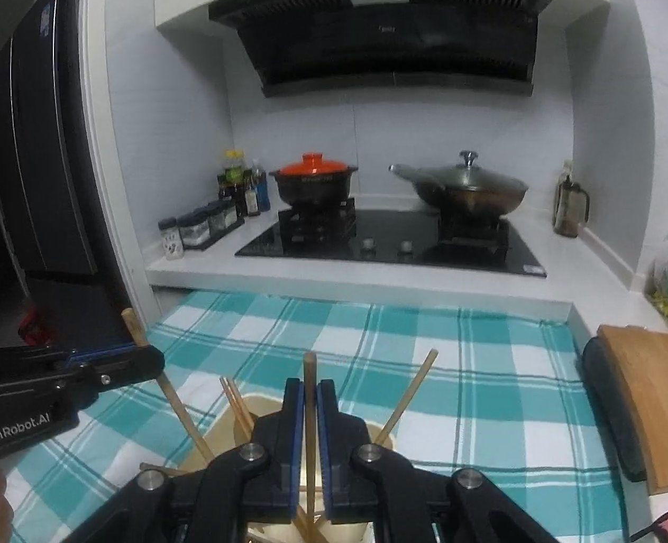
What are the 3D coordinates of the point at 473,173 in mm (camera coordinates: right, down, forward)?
(341, -244, 720)

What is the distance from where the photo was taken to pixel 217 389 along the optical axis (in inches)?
17.66

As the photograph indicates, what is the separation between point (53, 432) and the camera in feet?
0.250

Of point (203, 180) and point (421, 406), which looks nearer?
point (421, 406)

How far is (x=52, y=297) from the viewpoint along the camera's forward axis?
954 millimetres

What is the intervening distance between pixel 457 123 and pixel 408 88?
19.5 centimetres

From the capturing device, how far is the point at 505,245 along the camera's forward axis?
28.67 inches

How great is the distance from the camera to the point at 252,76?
1027 mm

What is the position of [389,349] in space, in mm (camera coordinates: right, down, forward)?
(92, 127, 519)

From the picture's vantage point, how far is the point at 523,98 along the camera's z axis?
32.36 inches

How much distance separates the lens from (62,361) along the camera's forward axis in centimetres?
13.4

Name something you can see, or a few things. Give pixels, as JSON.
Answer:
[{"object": "paler stick", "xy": [310, 385]}]

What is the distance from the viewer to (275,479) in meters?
0.066

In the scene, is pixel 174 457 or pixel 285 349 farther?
pixel 285 349

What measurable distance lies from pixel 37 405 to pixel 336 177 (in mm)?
806

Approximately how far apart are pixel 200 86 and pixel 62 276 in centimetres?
82.9

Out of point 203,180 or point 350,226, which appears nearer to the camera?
point 350,226

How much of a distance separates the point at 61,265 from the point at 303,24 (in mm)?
1098
